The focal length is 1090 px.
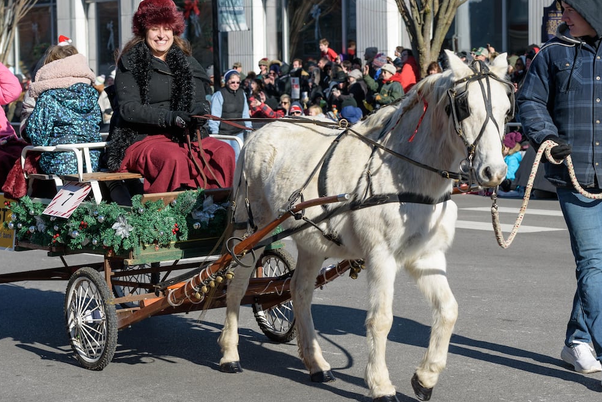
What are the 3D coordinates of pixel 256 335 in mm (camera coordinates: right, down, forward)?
(-316, 951, 7718)

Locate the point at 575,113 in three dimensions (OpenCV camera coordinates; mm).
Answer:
(1505, -479, 5906)

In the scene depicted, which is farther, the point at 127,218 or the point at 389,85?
the point at 389,85

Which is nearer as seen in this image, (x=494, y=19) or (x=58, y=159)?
(x=58, y=159)

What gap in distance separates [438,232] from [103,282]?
208 centimetres

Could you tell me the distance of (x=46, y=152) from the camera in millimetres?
7373

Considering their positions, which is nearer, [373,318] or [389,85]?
[373,318]

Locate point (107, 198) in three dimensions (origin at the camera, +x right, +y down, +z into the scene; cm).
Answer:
(-130, -2, 733)

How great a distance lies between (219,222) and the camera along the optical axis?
272 inches

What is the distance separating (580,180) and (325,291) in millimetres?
3540

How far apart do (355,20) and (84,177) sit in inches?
823

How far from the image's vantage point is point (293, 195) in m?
6.07

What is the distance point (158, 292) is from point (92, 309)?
0.48 meters

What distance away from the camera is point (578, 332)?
628cm

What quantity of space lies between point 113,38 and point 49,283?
24.9 m

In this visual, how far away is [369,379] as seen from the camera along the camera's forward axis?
5.77 m

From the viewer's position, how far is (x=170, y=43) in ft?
24.4

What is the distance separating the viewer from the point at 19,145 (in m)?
8.02

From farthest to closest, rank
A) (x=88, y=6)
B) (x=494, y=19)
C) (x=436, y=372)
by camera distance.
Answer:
(x=88, y=6) > (x=494, y=19) > (x=436, y=372)

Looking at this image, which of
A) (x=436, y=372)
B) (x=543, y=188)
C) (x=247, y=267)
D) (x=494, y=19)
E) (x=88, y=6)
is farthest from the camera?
(x=88, y=6)

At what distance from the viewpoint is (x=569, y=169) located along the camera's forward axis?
5.81 meters

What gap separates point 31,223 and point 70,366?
1.04m

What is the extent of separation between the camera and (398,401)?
19.0ft
